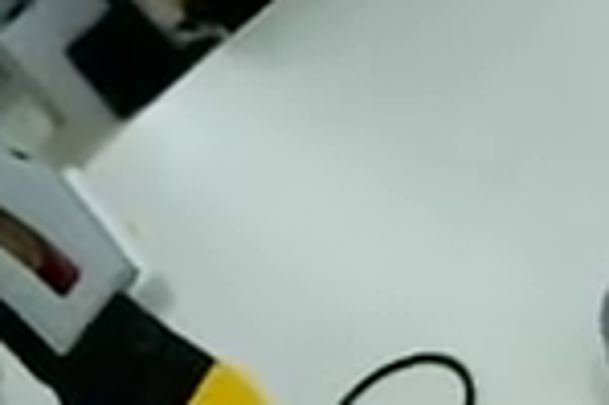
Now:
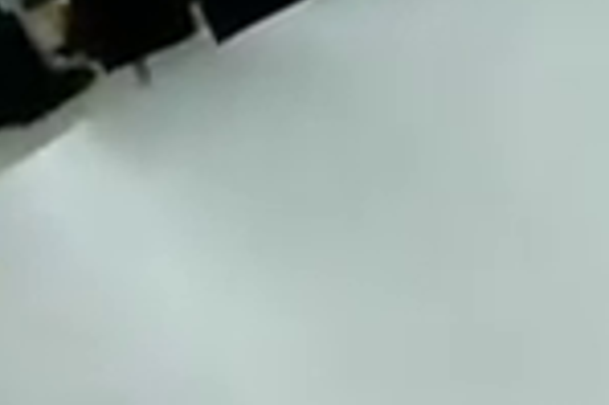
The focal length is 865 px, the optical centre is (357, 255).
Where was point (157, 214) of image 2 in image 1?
[301, 101]
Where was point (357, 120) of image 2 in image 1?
out of view
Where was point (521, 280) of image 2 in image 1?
out of view
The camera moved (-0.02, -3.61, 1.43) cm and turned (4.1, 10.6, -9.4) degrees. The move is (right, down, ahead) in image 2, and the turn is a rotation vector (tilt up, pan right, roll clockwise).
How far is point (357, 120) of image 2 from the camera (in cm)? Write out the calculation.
In image 1: out of view, so can't triangulate
Estimated depth ≈ 39.8 cm
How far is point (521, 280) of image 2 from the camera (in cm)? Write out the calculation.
In image 1: out of view, so can't triangulate
Estimated depth ≈ 25.8 cm
